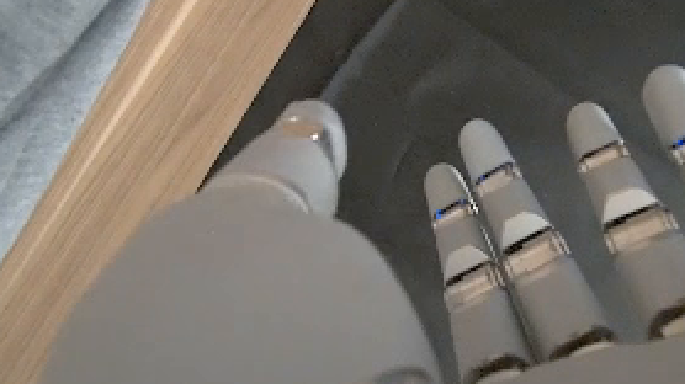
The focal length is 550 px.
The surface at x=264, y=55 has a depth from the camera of 51.9cm.
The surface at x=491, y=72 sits 51.3cm from the camera.
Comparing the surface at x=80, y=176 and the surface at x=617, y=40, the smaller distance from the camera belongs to the surface at x=80, y=176.
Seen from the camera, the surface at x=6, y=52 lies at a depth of 21.3cm.
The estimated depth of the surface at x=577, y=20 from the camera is 50.7cm.
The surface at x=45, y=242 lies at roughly 38.7cm from the camera.
